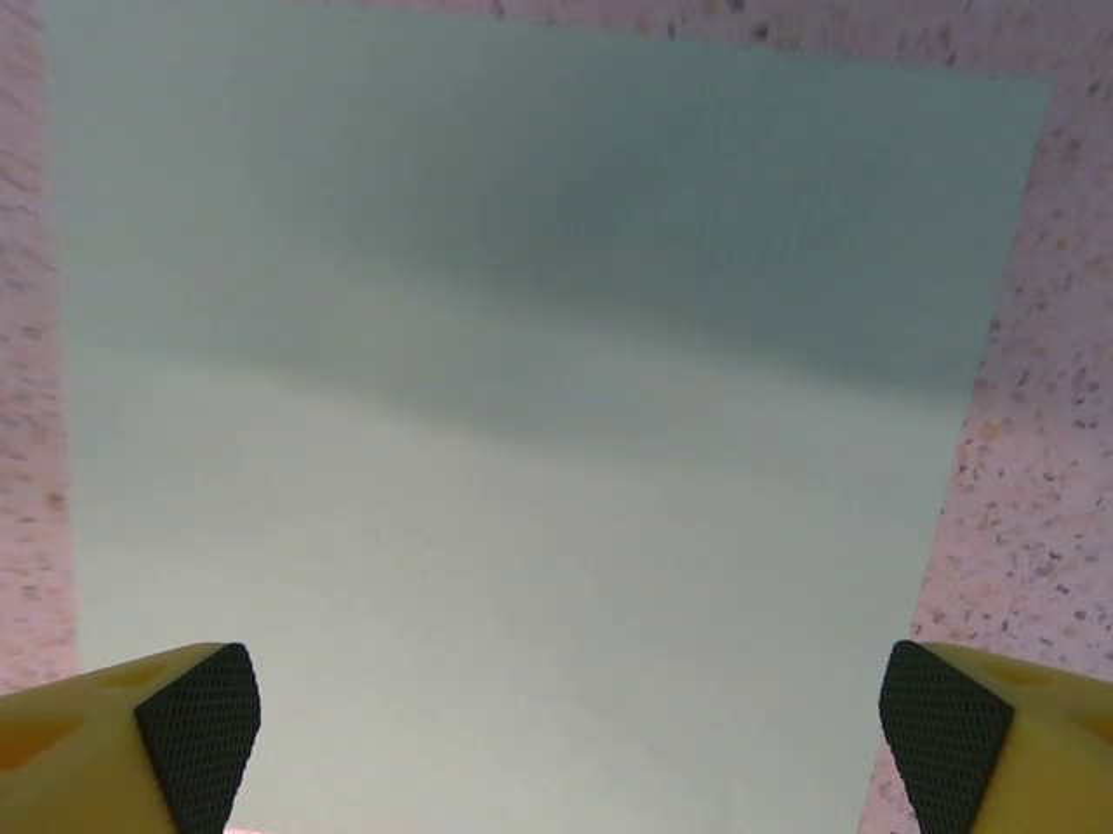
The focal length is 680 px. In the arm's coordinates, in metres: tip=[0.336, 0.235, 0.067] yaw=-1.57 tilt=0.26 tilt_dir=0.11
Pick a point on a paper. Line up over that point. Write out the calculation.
Paper: pixel (524, 400)
Where the gripper would land: (575, 532)
Error right in the picture ~ -0.011 m
Error up in the picture ~ 0.029 m
Picture right, in the arm's axes = (cos(yaw), sin(yaw)) = (cos(-1.57), sin(-1.57)) = (0.001, -1.000)
Picture up, in the arm's axes = (-sin(yaw), cos(yaw)) = (1.000, 0.001)
Move = error right * picture right + error up * picture up = -0.011 * (0.001, -1.000) + 0.029 * (1.000, 0.001) = (0.029, 0.011) m
Goal = tip + move = (0.336, 0.235) + (0.029, 0.011) = (0.365, 0.246) m
Length of the move = sqrt(0.029**2 + 0.011**2) = 0.031 m
Lined up before the move (within 0.02 m)? 0.031 >= 0.02, so no
